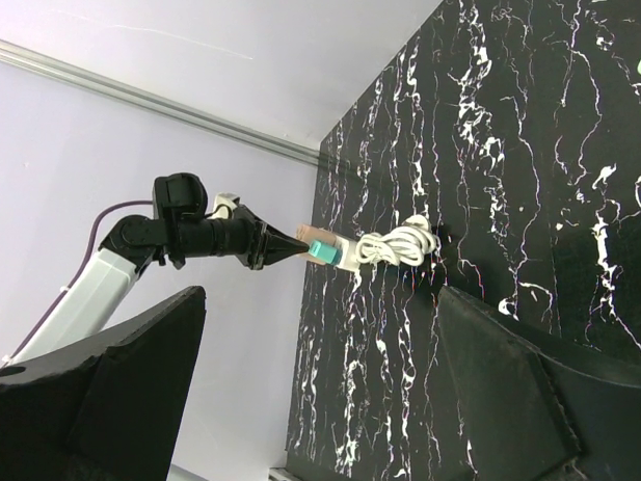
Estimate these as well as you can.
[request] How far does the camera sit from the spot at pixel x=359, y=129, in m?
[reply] 0.82 m.
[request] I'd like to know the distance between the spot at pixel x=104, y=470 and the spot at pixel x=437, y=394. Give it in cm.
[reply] 41 cm.
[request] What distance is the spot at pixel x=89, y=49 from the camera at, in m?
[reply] 0.80 m.
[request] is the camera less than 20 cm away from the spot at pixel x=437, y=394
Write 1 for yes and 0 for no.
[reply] 0
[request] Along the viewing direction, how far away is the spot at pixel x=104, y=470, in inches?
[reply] 3 in.
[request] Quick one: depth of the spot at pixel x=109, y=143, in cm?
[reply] 86 cm.
